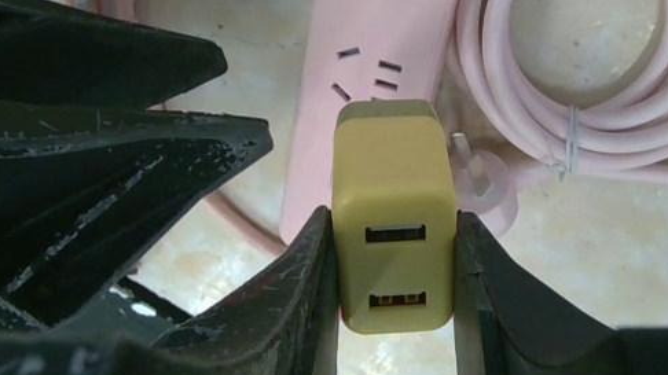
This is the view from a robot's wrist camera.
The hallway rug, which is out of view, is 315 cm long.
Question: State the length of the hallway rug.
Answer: 315 cm

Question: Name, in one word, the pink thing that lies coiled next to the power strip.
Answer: Cable

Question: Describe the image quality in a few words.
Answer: Slightly soft and low resolution

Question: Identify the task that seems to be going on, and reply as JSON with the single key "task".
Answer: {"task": "plugging a device into or unplugging it from a power strip"}

Question: Can you estimate how far the yellow-green plug near (392, 171) is from the thing near (664, 256), in meters? Number only.
Answer: 0.16

Question: Looking at this photo, what's the depth of the pink power strip near (391, 7), in meters? Number only.
Answer: 0.18

